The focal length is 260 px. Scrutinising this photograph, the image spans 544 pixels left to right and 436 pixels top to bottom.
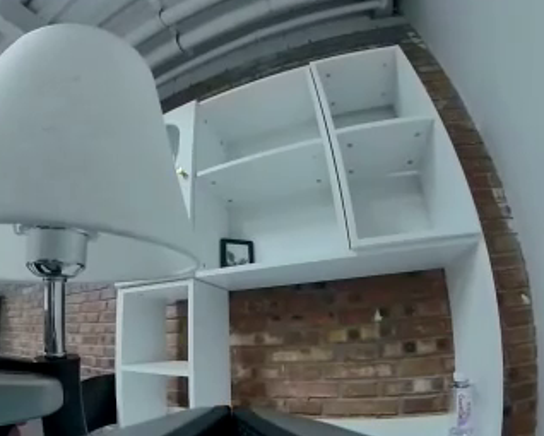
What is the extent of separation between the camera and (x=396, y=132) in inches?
26.10

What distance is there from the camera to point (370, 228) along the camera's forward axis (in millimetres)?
802

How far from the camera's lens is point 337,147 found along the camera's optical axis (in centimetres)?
65.5

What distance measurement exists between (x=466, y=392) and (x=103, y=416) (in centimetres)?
95.2

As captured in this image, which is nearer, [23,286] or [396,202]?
[396,202]

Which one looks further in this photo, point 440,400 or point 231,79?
point 231,79

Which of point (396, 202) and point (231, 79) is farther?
point (231, 79)

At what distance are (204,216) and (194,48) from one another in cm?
104.2

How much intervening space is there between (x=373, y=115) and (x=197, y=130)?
628 millimetres

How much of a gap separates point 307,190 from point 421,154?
14.65 inches

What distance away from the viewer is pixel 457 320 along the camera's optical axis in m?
0.599

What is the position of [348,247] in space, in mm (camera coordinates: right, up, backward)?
(167, -59, -565)

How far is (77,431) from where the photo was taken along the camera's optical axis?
0.106 metres

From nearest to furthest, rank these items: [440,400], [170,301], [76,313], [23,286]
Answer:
1. [440,400]
2. [170,301]
3. [76,313]
4. [23,286]

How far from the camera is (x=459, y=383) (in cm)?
41.3

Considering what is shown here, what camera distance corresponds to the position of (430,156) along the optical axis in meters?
0.683

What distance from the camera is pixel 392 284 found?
77.0 centimetres

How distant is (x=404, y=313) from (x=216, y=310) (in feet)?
1.904

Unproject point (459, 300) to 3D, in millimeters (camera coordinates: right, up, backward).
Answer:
(498, -186, -593)

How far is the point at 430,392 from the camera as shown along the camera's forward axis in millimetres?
607

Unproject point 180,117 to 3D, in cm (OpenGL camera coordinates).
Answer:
(-31.0, 36.8, -89.0)

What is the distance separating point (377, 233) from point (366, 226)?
3.8 centimetres

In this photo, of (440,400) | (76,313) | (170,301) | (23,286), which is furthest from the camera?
(23,286)
